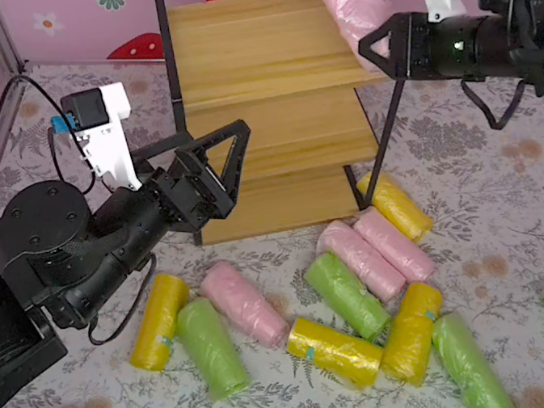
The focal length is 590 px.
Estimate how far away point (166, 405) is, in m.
0.82
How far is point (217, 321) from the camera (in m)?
0.87
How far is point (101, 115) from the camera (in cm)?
48.4
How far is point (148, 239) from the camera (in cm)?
48.5
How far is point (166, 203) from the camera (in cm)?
48.3
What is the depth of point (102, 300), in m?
0.46
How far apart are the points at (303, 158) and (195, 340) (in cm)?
30.1
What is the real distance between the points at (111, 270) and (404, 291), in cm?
55.7
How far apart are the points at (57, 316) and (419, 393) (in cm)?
57.4
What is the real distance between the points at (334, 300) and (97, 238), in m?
0.54
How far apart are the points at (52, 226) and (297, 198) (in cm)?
64.7
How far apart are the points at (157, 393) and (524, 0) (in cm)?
69.8
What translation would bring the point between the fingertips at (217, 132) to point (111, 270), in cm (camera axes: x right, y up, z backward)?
-7.4, -10.5, 10.3
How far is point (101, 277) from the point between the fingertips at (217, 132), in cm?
17.4
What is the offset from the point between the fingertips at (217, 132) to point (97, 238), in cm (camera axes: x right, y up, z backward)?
-7.4, -7.3, 14.3
